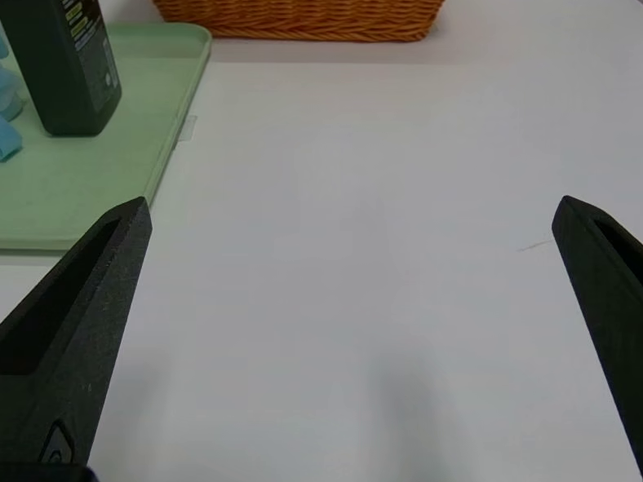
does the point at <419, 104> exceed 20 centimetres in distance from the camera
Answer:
yes
